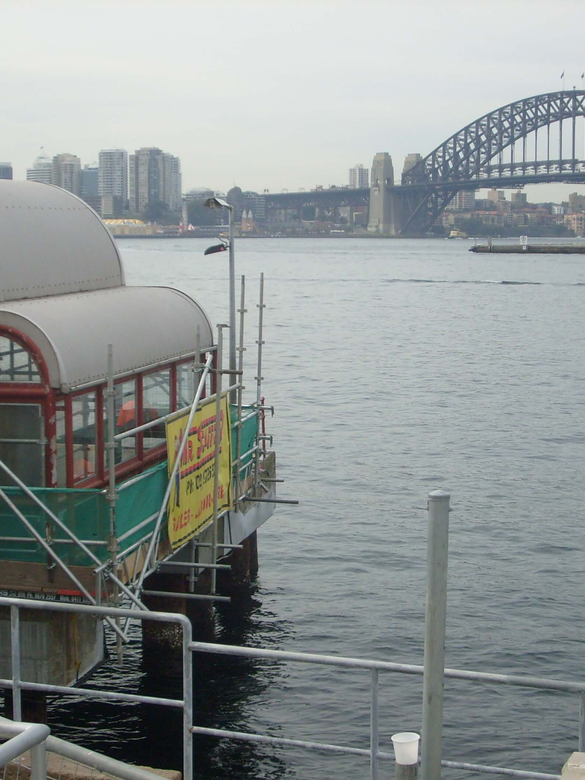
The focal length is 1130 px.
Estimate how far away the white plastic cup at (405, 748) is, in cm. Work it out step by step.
Endpoints: (405, 732), (405, 765)
True span ≈ 20.6 cm
Span in the image = 765 - 732 = 33 px
Depth = focal length * true span / span in the image = 1130 * 20.6 / 33 = 705.4 cm
